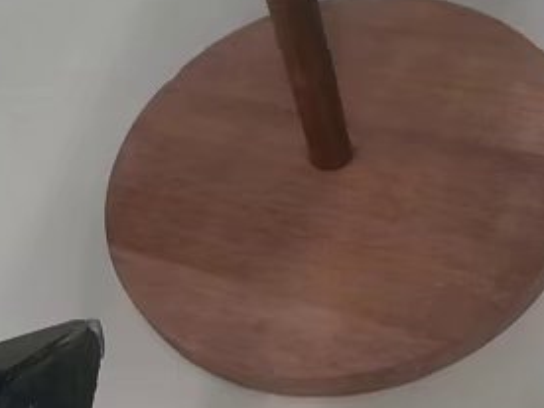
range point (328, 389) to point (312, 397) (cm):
0.6
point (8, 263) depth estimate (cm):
26.5
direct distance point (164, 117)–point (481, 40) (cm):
10.7
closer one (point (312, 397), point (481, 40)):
point (312, 397)
